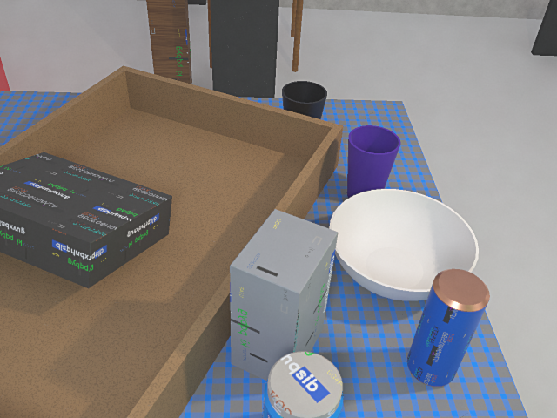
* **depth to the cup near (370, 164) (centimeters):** 76.2
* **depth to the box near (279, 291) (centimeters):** 49.4
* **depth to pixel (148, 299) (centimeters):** 66.5
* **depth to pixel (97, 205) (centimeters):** 66.8
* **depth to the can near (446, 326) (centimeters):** 53.0
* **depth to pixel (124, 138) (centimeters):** 91.6
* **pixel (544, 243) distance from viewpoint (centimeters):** 177.5
